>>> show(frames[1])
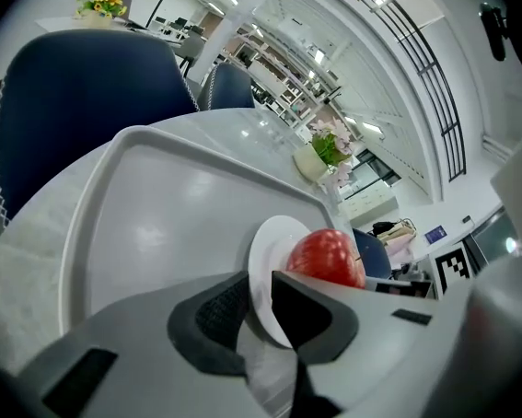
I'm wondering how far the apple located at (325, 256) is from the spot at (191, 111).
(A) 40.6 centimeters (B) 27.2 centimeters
A
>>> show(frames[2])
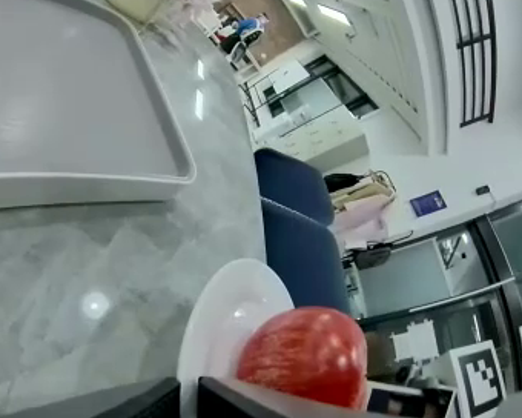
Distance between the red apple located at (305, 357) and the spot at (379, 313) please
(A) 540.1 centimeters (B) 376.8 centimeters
B
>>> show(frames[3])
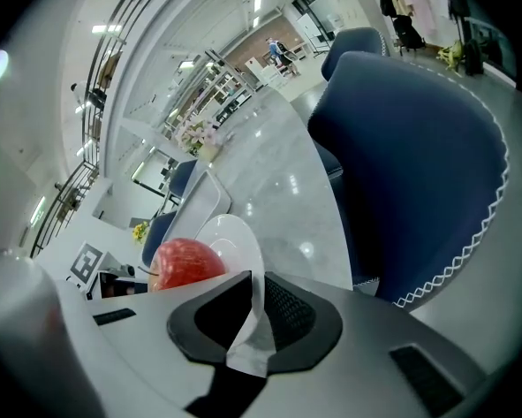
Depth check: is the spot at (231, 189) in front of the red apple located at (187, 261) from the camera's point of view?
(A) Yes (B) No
B
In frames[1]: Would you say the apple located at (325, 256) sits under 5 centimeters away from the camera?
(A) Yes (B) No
B
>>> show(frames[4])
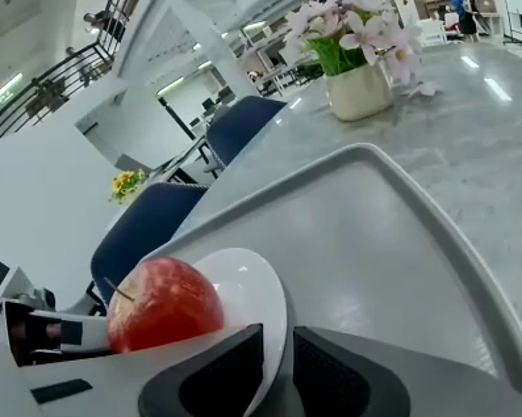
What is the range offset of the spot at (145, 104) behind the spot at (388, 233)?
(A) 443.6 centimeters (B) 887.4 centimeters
A
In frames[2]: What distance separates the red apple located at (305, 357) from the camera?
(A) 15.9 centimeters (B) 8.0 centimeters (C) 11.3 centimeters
C
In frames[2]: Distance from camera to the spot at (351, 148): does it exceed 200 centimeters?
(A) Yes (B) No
A
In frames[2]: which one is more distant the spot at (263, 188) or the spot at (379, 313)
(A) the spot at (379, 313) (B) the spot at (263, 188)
A
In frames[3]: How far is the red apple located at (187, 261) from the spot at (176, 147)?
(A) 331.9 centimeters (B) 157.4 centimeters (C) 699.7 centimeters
A
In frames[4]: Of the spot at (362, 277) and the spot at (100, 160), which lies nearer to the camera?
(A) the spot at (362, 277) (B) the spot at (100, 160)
A
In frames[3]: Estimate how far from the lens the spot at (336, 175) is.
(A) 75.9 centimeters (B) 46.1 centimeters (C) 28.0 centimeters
B
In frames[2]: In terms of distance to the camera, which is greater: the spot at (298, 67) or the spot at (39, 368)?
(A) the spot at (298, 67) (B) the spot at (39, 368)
A
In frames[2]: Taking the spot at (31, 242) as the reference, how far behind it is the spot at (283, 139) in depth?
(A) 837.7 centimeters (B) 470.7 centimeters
B
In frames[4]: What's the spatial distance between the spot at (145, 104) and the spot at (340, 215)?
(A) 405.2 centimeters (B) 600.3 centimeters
B
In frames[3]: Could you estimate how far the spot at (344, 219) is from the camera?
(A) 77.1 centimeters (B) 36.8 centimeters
B
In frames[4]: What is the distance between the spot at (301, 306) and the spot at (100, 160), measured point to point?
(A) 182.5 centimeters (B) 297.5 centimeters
B
